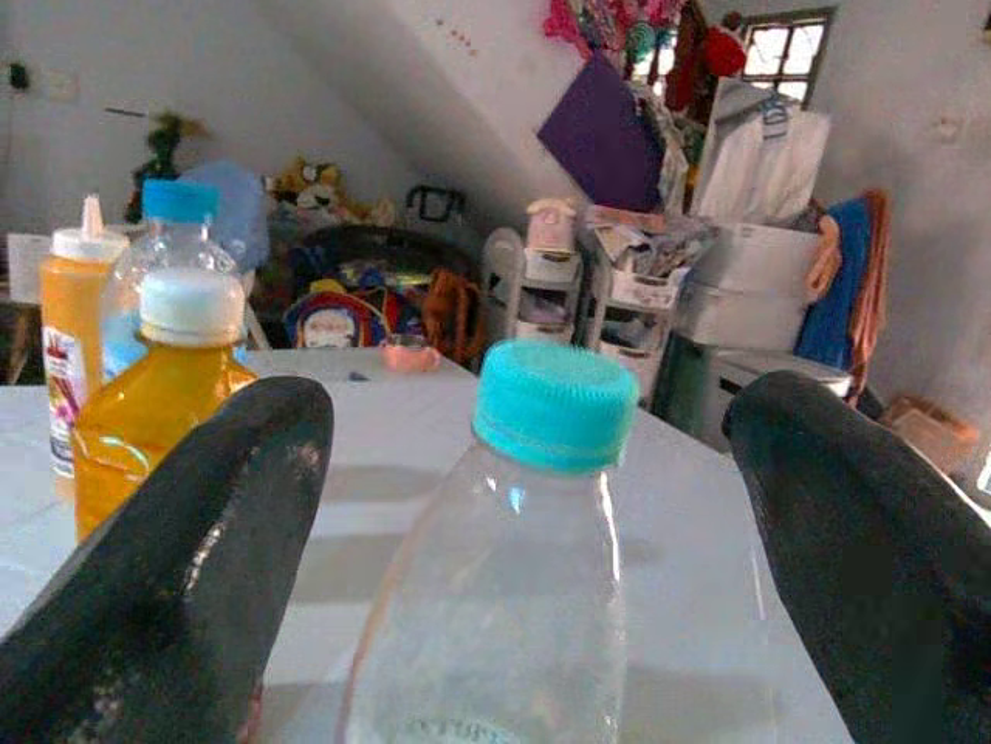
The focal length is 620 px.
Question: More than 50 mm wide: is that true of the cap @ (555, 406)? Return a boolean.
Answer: false

